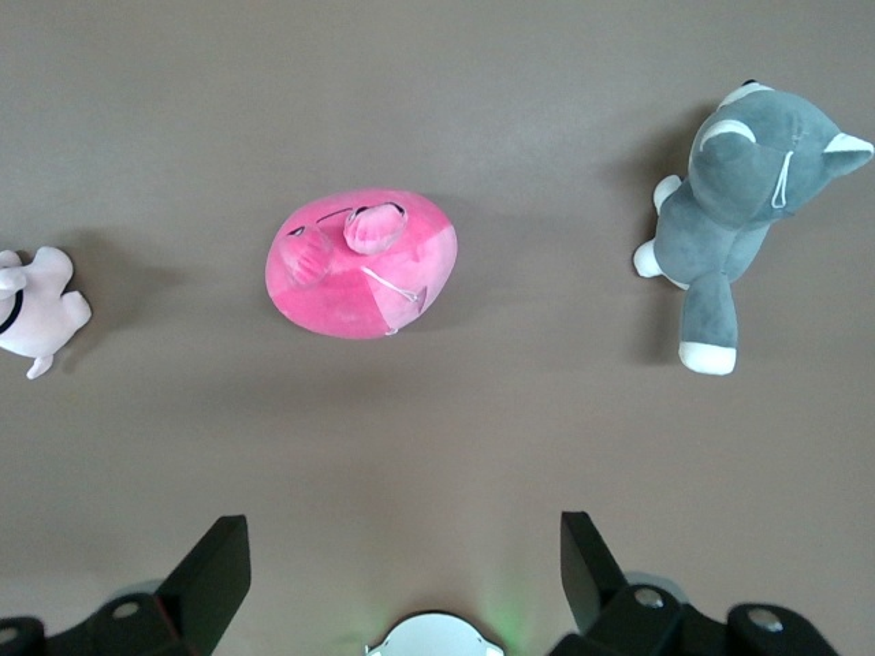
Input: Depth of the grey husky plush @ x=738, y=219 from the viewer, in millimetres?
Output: 475 millimetres.
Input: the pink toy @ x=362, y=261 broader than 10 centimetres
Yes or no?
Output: Yes.
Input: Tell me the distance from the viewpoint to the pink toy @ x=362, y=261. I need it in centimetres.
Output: 45.0 centimetres.
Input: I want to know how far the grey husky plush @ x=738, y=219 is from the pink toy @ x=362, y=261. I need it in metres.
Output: 0.339 metres.
